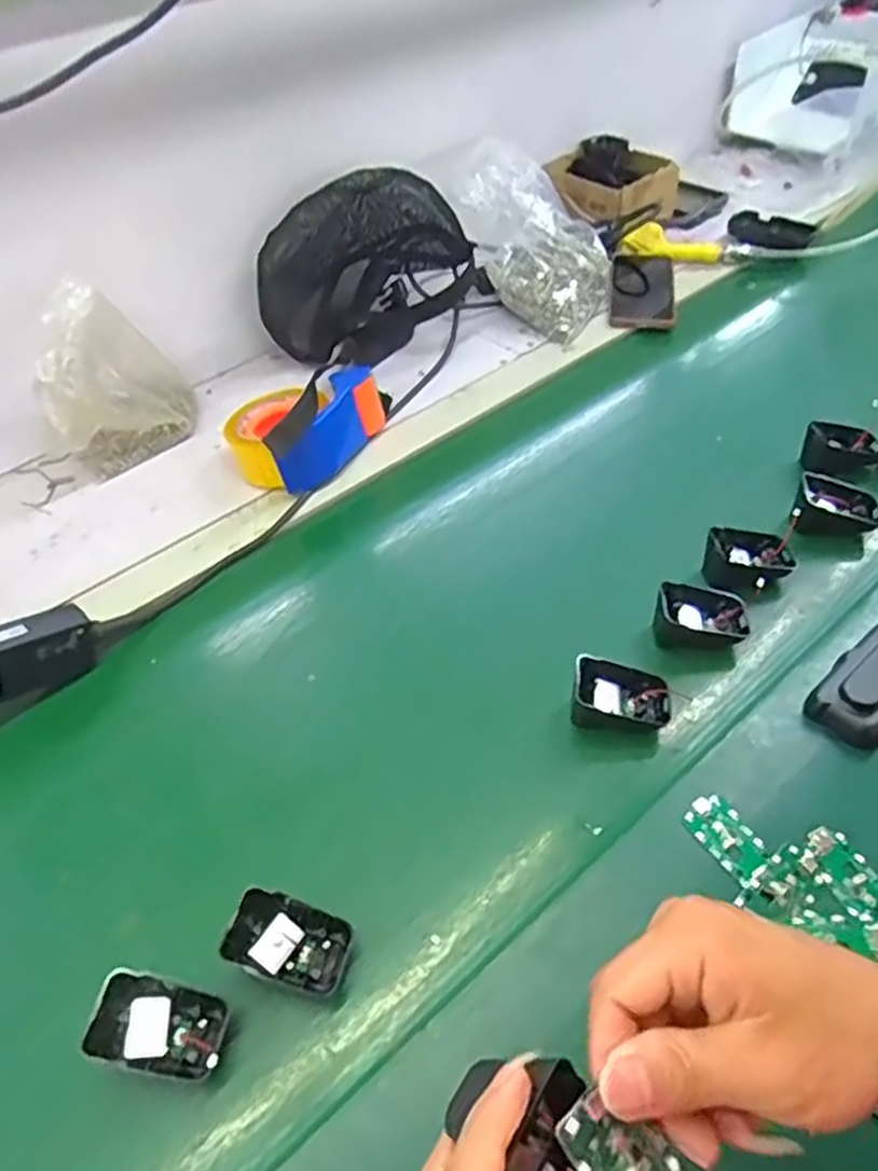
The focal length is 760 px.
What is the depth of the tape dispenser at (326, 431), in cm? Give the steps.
Opposite edges: (237, 465), (383, 395)
Real span ≈ 16.1 cm
Span in the image = √((383 − 237)² + (465 − 395)²) = 162 px
Depth = focal length × real span / span in the image = 760 × 16.1 / 162 = 75.5 cm
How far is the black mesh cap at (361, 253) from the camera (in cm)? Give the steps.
Opposite edges: (257, 271), (475, 271)
Real span ≈ 25.1 cm
Span in the image = 475 − 257 = 218 px
Depth = focal length × real span / span in the image = 760 × 25.1 / 218 = 87.5 cm
